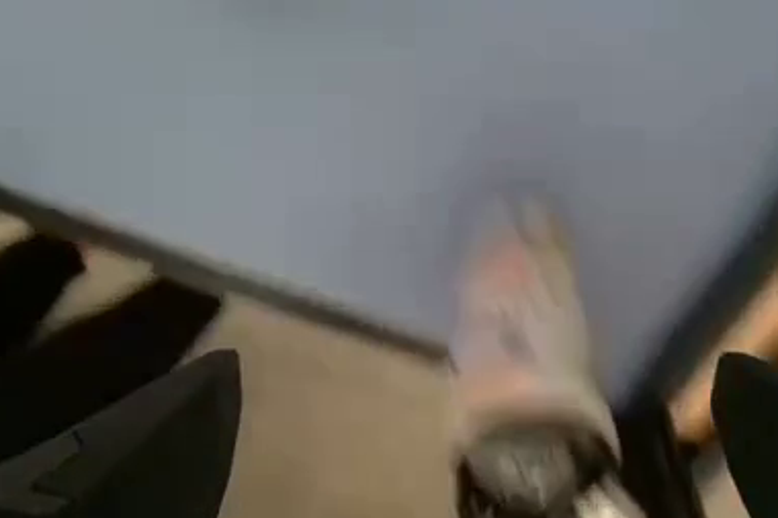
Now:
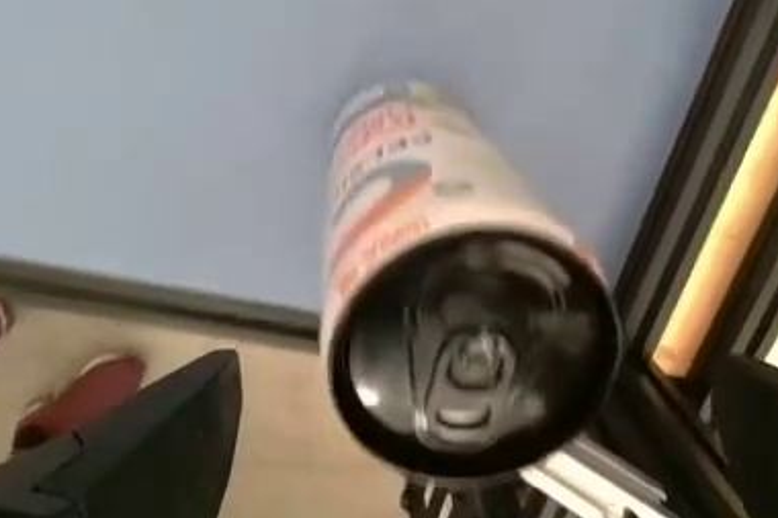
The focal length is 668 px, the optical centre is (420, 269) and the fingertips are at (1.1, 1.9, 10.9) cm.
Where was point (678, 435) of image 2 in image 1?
[668, 486]
